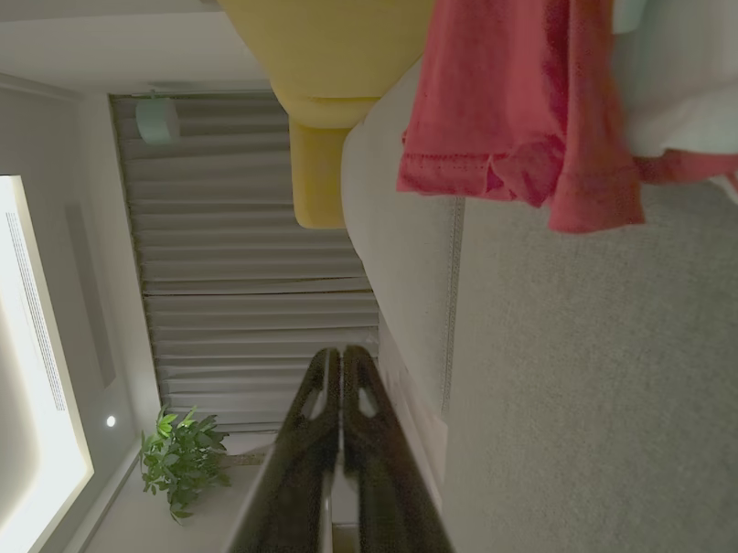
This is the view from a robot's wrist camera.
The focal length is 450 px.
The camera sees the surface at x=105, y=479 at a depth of 3.3 m.
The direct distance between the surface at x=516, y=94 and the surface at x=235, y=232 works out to 3.7 m.
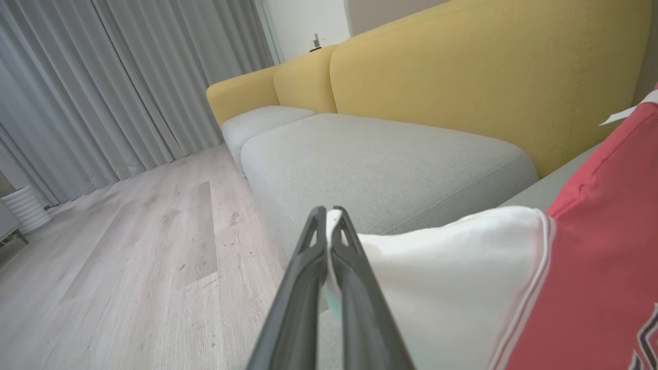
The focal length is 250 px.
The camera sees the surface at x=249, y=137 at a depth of 1.4 m.
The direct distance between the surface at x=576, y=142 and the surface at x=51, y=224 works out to 3.3 m.
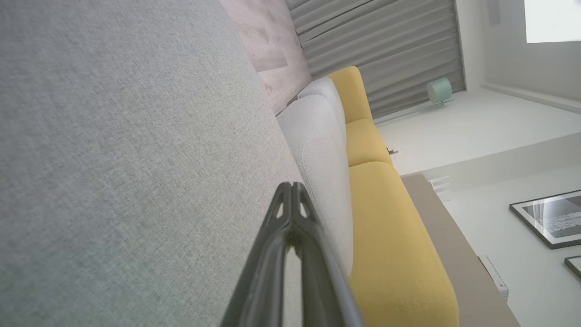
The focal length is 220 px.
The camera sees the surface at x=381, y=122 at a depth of 3.3 m.
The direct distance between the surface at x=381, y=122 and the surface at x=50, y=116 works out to 3.6 m.
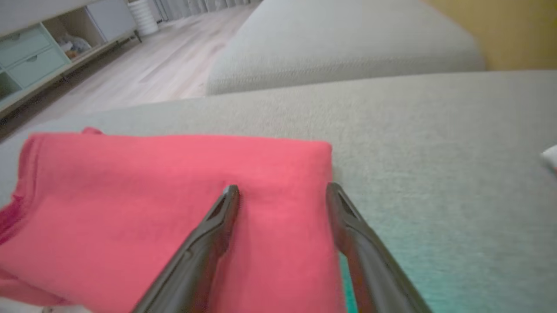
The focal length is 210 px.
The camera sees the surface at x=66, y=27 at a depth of 1.8 m.
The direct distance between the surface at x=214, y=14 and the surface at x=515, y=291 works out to 3.5 m.
